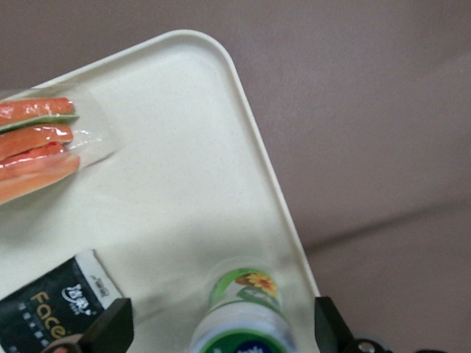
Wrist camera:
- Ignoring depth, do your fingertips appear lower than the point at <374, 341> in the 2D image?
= no
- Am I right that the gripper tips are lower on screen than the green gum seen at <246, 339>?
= no
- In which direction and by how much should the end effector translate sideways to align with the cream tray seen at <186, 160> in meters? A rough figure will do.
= left 0.03
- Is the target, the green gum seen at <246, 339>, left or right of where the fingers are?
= right
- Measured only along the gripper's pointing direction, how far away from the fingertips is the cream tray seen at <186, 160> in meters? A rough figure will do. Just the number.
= 0.07
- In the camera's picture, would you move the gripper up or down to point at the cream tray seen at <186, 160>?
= up
